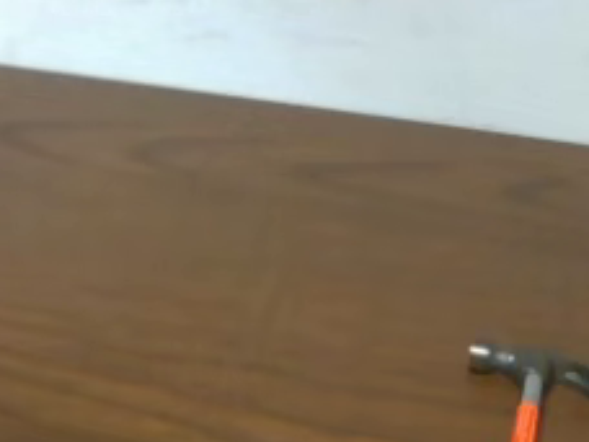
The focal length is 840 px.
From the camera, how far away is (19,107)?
0.61 meters

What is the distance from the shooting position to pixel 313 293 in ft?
1.40

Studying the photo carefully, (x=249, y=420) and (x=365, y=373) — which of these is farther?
(x=365, y=373)

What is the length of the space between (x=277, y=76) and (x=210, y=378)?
30.3 cm

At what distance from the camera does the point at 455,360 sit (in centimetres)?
37.8

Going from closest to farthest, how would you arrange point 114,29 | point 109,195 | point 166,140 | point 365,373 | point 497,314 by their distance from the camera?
point 365,373 → point 497,314 → point 109,195 → point 166,140 → point 114,29

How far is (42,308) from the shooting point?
41.8 centimetres

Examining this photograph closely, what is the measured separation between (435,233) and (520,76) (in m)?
0.16

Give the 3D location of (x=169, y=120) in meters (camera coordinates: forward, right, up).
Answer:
(0.603, -0.080, 0.066)

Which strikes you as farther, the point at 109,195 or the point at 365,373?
the point at 109,195

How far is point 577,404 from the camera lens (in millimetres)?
350

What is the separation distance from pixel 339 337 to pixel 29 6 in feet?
1.25

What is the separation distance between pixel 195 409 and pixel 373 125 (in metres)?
0.30

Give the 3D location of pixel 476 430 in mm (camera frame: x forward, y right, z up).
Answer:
(338, 76, -87)

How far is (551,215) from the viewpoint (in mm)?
494

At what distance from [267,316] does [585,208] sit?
8.62 inches

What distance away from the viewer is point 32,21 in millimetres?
656

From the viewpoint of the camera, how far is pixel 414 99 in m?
0.60

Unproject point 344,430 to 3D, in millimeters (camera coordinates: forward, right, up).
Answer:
(341, 21, -86)

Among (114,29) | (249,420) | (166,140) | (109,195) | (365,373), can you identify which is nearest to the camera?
(249,420)

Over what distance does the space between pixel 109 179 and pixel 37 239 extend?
0.07m

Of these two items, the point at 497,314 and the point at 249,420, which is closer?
the point at 249,420

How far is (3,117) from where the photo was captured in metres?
0.60
